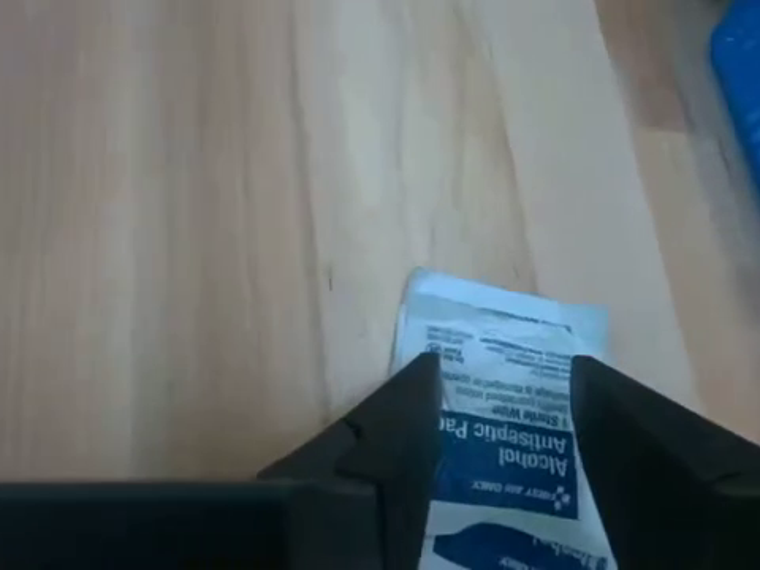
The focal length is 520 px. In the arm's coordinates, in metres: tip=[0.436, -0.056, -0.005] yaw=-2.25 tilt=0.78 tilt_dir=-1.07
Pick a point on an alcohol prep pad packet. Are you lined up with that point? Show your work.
Alcohol prep pad packet: at (494, 402)
Spot straight below the gripper: (488, 380)
Error right in the image ≈ 0.002 m
Error up in the image ≈ -0.005 m
Image right, in the arm's axes = (cos(yaw), sin(yaw)) = (cos(-2.25), sin(-2.25)) = (-0.628, -0.778)
Image up, in the arm's axes = (-sin(yaw), cos(yaw)) = (0.778, -0.628)
Move = error right × image right + error up × image up = 0.002 × (-0.628, -0.778) + (-0.005) × (0.778, -0.628) = (-0.005, 0.002) m
Goal = tip + move = (0.436, -0.056) + (-0.005, 0.002) = (0.431, -0.054) m
Length of the move = √((-0.005)² + 0.002²) = 0.005 m
Lined up (within 0.02 m)? 0.005 < 0.02, so yes
